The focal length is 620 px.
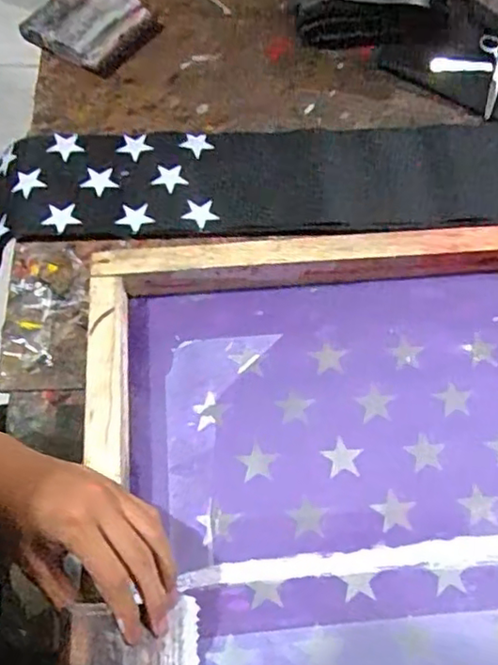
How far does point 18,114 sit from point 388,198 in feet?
2.952

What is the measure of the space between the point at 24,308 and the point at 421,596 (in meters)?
0.402

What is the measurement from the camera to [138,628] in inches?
15.18

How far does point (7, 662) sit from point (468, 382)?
1.380ft

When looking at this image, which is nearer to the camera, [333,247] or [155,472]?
[155,472]

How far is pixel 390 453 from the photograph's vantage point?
513mm

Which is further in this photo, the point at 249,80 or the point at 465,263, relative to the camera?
the point at 249,80

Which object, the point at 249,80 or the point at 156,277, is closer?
the point at 156,277

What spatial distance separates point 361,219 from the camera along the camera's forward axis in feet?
2.005

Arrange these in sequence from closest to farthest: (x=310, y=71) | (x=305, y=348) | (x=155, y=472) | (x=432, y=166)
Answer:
1. (x=155, y=472)
2. (x=305, y=348)
3. (x=432, y=166)
4. (x=310, y=71)

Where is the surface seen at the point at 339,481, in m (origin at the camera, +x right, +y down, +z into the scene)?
(0.073, 0.119, 0.500)

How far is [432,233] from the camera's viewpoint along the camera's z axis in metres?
0.572

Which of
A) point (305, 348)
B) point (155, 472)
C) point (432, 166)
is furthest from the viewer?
point (432, 166)

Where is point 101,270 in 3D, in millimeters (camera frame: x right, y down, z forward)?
(-124, -52, 525)

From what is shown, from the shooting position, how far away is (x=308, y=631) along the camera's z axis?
0.446 m

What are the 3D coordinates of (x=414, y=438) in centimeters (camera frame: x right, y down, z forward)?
(13.8, 8.8, 51.8)

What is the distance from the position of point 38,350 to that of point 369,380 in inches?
11.27

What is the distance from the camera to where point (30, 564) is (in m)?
0.385

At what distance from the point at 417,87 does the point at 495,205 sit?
0.173 metres

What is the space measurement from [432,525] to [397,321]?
0.592ft

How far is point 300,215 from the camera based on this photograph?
61.0 cm

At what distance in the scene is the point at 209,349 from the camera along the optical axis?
54.5 centimetres

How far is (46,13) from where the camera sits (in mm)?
658
